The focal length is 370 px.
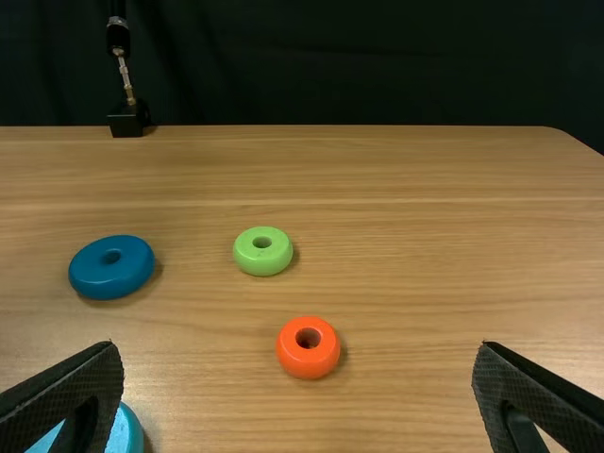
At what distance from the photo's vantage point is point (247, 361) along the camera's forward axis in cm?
25.3

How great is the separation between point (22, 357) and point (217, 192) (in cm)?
24.3

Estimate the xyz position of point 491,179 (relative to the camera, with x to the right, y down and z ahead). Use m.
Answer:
(0.248, -0.061, 0.461)

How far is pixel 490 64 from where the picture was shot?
25.11 inches

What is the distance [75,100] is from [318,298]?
0.667m

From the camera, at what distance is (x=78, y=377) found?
0.256ft

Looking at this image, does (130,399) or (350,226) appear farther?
(350,226)

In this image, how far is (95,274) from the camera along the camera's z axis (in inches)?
11.52

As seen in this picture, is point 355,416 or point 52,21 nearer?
point 355,416

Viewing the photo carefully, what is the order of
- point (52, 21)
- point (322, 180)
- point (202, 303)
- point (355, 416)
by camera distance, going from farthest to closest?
point (52, 21)
point (322, 180)
point (202, 303)
point (355, 416)

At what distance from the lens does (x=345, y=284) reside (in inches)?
12.34

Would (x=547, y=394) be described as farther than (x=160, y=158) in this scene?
No

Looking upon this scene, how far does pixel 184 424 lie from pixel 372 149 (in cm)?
42.5

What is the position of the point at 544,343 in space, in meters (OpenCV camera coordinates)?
(0.182, 0.085, 0.266)

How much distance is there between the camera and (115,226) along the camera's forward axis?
1.234 feet

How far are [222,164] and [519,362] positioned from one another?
1.476ft

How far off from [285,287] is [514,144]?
45.1 cm

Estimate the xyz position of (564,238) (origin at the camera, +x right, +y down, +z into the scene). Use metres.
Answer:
(0.273, 0.010, 0.367)

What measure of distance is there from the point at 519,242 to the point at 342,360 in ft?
0.763

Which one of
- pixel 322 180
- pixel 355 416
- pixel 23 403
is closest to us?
pixel 23 403

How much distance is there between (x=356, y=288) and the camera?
0.310 metres

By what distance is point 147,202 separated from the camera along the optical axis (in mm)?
413

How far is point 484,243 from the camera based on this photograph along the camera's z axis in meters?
0.360
